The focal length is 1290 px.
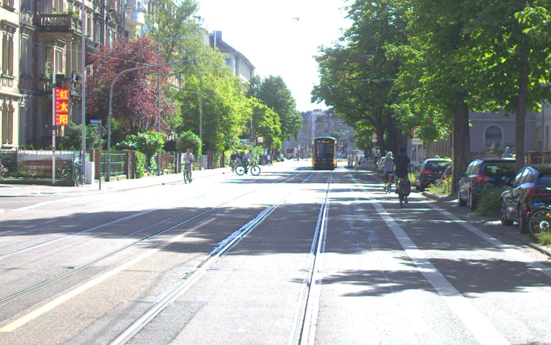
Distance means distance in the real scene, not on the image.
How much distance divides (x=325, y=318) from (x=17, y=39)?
58537 millimetres

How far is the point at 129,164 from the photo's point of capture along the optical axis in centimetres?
6790

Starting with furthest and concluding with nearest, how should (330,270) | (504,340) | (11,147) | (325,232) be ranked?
(11,147), (325,232), (330,270), (504,340)

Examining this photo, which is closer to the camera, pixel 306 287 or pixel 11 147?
pixel 306 287

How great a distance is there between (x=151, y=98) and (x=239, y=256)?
198 feet

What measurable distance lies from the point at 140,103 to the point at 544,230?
5620cm

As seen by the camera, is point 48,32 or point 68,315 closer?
point 68,315

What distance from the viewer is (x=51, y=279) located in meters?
15.3

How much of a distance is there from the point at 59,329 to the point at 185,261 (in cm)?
708

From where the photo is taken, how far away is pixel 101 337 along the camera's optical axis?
1070 cm

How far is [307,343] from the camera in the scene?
34.4 ft

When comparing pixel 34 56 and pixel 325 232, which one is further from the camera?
pixel 34 56

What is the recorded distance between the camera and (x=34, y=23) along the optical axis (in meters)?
71.2

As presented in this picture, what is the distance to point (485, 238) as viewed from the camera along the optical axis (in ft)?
80.7

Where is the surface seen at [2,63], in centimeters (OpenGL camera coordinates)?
(-1279, 506, -6070)

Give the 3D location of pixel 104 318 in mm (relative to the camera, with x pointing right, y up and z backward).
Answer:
(-1561, -1327, -11828)

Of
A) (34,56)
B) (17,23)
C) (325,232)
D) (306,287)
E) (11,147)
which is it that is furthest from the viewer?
(34,56)

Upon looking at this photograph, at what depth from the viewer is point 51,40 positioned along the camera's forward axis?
246 feet

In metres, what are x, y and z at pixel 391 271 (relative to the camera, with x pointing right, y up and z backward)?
(1.52, -1.28, -16.93)

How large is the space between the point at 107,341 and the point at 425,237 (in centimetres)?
1419

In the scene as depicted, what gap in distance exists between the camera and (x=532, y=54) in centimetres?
3368

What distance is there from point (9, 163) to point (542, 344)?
48538 millimetres

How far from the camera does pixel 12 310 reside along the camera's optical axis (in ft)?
41.1
